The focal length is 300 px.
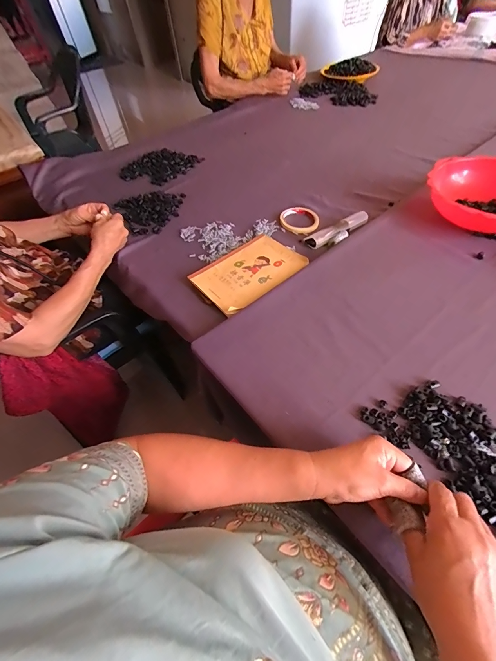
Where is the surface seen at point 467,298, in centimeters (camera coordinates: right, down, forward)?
(39.1, -5.7, 53.4)

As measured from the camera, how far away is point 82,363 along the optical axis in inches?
26.18

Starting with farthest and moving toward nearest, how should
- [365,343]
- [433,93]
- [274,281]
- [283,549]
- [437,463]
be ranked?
[433,93], [274,281], [365,343], [437,463], [283,549]

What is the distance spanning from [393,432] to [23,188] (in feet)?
5.23

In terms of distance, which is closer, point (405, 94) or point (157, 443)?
point (157, 443)

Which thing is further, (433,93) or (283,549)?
(433,93)

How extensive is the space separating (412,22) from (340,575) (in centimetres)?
273.0

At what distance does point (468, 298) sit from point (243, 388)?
0.43 meters

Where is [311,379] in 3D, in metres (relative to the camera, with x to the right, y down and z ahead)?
(0.096, 0.074, 0.454)

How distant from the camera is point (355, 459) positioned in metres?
0.31

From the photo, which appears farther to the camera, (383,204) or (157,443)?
(383,204)

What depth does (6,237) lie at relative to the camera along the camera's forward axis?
2.095 ft

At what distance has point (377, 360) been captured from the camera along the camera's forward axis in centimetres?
46.9

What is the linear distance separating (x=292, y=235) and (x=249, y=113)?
84.1 centimetres

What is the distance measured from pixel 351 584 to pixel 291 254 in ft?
1.79

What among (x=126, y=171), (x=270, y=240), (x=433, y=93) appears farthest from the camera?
(x=433, y=93)

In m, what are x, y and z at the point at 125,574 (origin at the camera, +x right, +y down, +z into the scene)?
(-0.079, 0.157, 0.193)

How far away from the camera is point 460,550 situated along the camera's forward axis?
250 millimetres

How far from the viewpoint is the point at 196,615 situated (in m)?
0.19

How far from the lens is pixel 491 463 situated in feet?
1.18

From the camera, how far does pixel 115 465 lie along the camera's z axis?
0.952 feet

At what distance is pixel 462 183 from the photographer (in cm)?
68.1

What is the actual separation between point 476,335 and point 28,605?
0.60m
